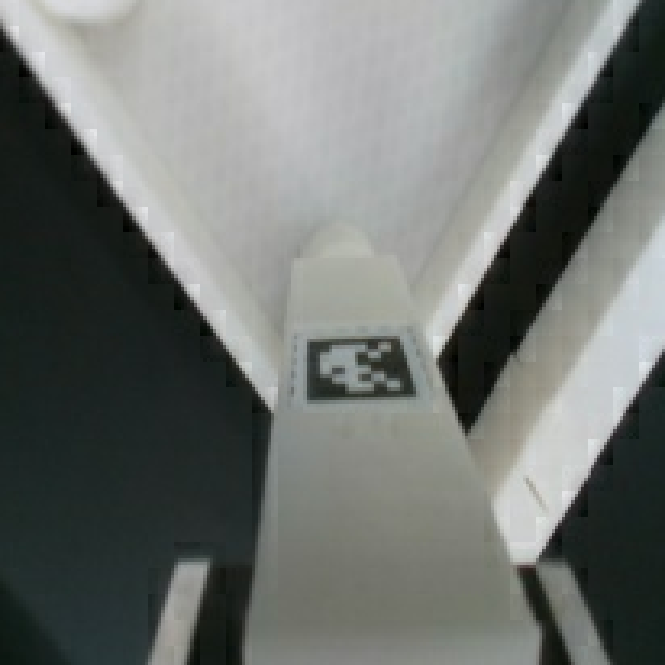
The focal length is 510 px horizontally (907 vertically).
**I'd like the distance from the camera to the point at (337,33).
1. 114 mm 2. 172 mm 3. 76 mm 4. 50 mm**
2.

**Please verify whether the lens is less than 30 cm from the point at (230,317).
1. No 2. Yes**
2.

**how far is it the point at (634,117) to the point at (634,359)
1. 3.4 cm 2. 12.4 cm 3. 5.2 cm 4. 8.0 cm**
3.

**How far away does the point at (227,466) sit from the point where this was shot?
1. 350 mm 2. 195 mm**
2.

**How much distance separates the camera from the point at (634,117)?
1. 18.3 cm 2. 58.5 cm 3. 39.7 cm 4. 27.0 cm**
1.

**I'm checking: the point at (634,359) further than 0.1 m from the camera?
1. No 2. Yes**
2.

